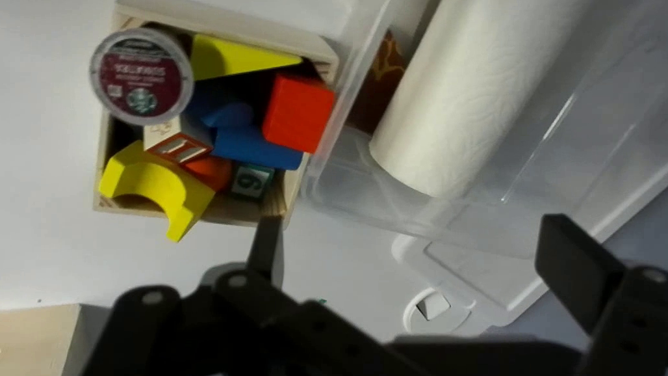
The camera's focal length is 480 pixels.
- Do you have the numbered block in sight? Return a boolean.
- True
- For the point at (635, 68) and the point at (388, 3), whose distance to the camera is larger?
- It would be the point at (635, 68).
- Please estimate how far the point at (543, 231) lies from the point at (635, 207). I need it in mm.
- Roughly 441 mm in a straight line.
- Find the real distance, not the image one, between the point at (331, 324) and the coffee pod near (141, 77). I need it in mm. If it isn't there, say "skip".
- I'd say 191 mm.
